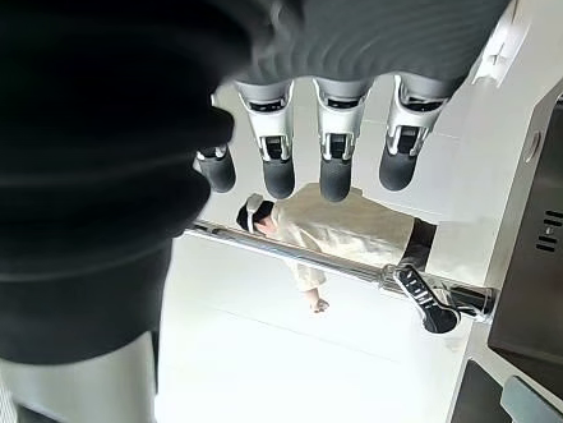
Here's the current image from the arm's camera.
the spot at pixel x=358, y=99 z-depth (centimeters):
13.4
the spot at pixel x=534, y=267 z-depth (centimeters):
40.2
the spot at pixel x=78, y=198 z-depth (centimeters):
4.9
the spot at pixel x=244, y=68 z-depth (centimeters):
6.6
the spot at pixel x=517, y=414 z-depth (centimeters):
29.7
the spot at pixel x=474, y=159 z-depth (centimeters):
82.4
